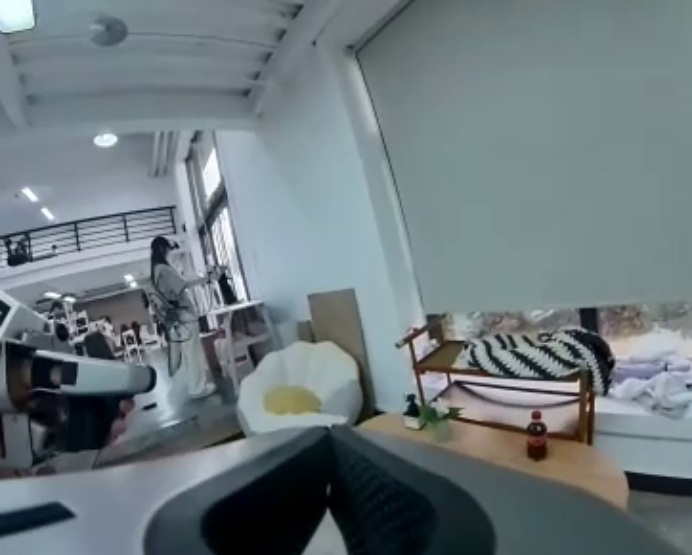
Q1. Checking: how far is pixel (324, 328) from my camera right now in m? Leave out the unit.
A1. 2.30

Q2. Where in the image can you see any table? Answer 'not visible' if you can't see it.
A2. (519, 460)

